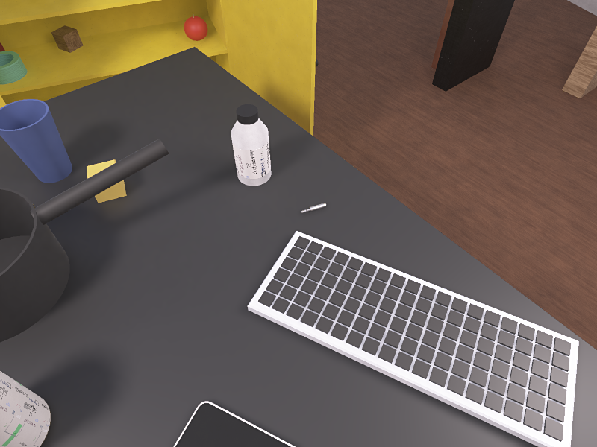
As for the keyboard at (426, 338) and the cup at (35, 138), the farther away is the cup.
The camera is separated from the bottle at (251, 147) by 58.8 cm.
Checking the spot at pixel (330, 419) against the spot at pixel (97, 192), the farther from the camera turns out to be the spot at pixel (97, 192).
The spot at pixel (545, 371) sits 44.3 cm from the camera.
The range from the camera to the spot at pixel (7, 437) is 36.8 cm.
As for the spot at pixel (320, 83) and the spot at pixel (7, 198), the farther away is the spot at pixel (320, 83).
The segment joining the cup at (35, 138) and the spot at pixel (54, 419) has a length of 37.6 cm.
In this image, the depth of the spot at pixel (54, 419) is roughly 43.1 cm.
